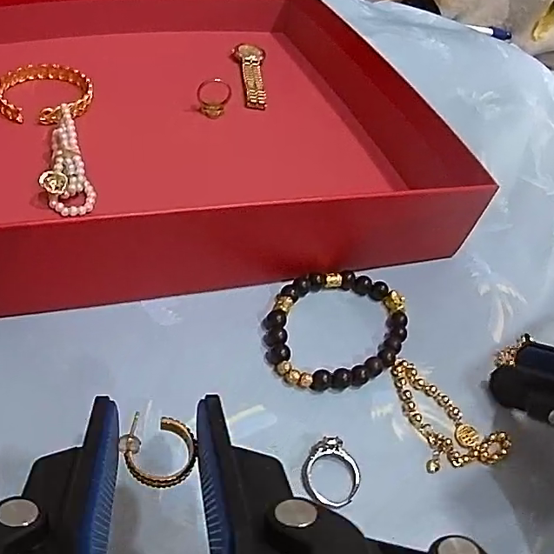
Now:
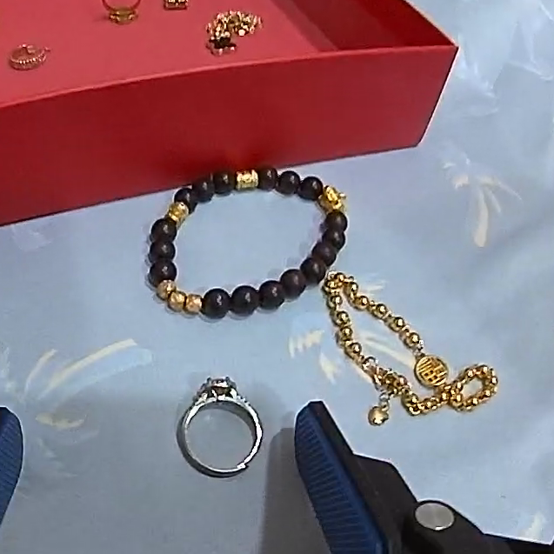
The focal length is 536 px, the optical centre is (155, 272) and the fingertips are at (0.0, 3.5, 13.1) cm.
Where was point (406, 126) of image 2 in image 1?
[447, 242]
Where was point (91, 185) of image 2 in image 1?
[209, 276]
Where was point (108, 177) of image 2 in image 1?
[223, 271]
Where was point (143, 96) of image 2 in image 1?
[255, 213]
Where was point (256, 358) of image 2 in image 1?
[349, 422]
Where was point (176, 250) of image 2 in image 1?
[287, 336]
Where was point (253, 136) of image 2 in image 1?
[335, 246]
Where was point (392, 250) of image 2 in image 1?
[436, 342]
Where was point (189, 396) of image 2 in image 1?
[308, 449]
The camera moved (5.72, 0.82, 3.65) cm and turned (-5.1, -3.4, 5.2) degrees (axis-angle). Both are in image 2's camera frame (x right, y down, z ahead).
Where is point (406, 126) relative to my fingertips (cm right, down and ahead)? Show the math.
In image 1: (447, 242)
Lens distortion: too large to triangulate
Estimated depth ≈ 18.7 cm
Right of the camera ≈ 9.8 cm
Down from the camera ≈ -5.7 cm
Offset = (right, down, depth) − fingertips = (9.8, -5.7, 18.7) − (0.0, 3.5, 13.1) = (9.8, -9.2, 5.6) cm
Between the fingers? no
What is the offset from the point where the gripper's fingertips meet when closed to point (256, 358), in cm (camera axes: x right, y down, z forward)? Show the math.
In image 1: (349, 422)
Lens distortion: too large to triangulate
Estimated depth ≈ 14.1 cm
Right of the camera = (x − centre x) × depth / focal length = (256 − 155) × 14.1 / 536 = 2.7 cm
Down from the camera = (y − centre y) × depth / focal length = (358 − 272) × 14.1 / 536 = 2.3 cm
Offset = (right, down, depth) − fingertips = (2.7, 2.3, 14.1) − (0.0, 3.5, 13.1) = (2.7, -1.2, 1.0) cm
Between the fingers? maybe
